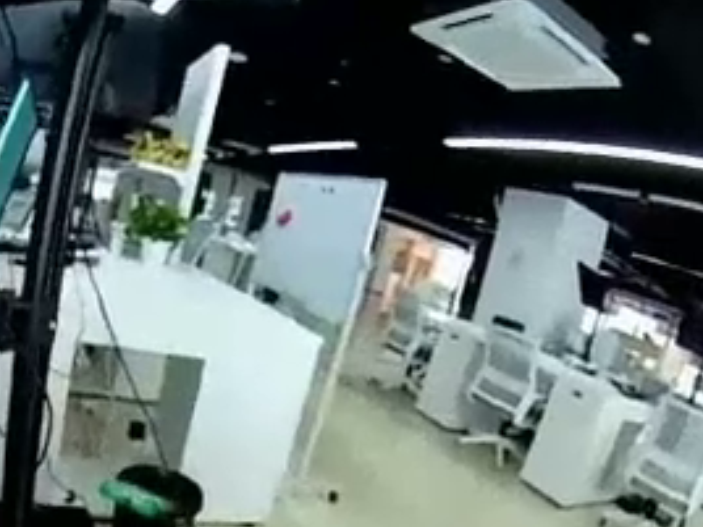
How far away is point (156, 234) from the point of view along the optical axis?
9.348ft

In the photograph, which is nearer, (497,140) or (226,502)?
(226,502)

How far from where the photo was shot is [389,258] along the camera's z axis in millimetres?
5322

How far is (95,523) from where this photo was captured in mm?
1518

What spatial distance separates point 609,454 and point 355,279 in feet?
7.60

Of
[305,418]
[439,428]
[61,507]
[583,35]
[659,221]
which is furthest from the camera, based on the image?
[659,221]

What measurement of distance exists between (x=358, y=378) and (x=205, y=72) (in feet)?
8.92

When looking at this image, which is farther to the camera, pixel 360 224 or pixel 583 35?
pixel 583 35

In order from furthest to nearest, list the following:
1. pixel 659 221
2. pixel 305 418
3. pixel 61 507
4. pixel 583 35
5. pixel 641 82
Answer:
pixel 659 221, pixel 641 82, pixel 583 35, pixel 305 418, pixel 61 507

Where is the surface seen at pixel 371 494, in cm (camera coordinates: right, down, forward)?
(12.5, 108.6, 248.6)

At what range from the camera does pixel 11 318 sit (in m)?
0.58

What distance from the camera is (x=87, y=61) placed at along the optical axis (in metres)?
0.61

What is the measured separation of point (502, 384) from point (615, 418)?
32.72 inches

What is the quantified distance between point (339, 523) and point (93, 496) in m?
1.02

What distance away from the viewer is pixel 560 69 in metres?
2.98

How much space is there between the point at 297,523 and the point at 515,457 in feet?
7.32

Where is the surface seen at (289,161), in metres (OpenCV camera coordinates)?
(-0.563, -1.003, 5.326)

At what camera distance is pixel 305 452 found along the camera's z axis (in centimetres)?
217.3

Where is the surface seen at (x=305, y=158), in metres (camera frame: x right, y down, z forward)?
(-0.409, -1.021, 5.309)

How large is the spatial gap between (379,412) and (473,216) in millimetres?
2513

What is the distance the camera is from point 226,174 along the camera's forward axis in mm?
5154

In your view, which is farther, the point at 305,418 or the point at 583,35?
the point at 583,35

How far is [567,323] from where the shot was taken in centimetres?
517.7
